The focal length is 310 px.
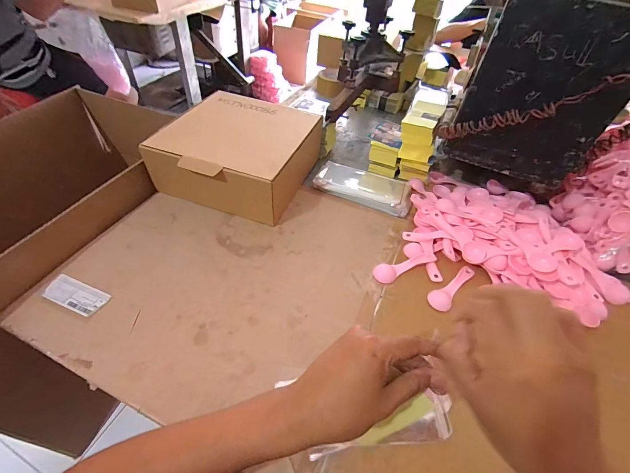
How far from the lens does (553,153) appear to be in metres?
0.51

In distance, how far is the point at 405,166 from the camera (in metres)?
0.69

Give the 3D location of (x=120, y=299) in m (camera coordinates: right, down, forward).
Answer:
(-0.281, 0.091, 0.451)

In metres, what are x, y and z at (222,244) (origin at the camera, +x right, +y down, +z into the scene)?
(-0.157, 0.014, 0.530)

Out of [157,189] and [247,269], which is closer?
[247,269]

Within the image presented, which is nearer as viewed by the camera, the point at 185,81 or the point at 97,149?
the point at 97,149

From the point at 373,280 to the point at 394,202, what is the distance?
0.19 meters

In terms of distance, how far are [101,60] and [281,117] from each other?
5.051 ft

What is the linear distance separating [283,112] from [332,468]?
61.1 cm

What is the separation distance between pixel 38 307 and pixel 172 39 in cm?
231.7

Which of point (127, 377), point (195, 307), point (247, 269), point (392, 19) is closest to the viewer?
point (127, 377)

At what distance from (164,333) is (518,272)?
1.747 feet

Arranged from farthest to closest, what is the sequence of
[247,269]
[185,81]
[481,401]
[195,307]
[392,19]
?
1. [185,81]
2. [392,19]
3. [247,269]
4. [195,307]
5. [481,401]

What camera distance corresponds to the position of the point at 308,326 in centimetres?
43.7

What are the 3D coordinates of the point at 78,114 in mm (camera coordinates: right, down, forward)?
(-618, -320, 817)

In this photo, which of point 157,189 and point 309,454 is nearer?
point 309,454

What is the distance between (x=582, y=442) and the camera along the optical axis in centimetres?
20.7

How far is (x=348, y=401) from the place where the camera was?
0.24 meters

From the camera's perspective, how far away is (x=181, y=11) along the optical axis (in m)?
1.68

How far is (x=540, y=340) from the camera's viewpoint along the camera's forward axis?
0.21m

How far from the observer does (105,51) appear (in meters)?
1.57

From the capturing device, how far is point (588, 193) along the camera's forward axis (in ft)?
1.91

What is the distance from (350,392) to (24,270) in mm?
500
